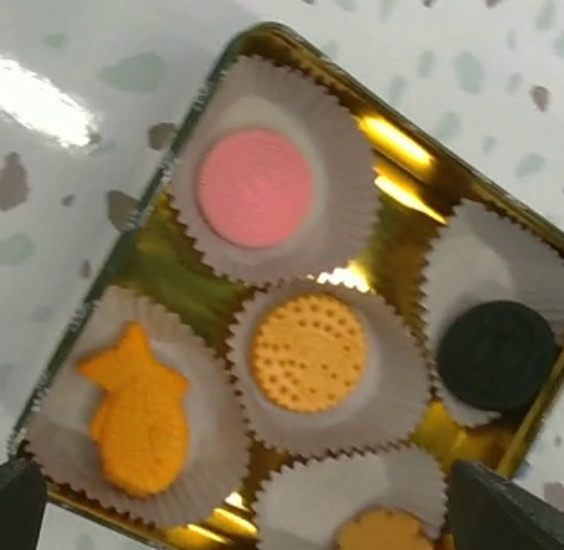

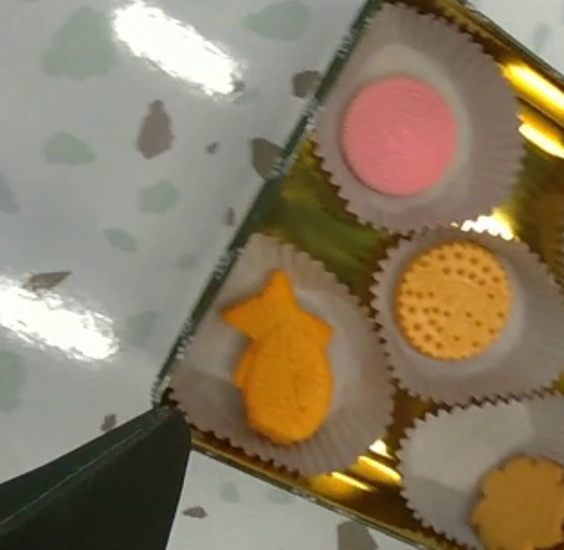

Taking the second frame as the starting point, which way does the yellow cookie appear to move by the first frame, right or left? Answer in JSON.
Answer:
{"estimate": "left"}
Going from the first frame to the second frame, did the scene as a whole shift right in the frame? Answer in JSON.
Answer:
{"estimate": "yes"}
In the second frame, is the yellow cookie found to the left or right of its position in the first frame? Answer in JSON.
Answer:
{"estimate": "right"}
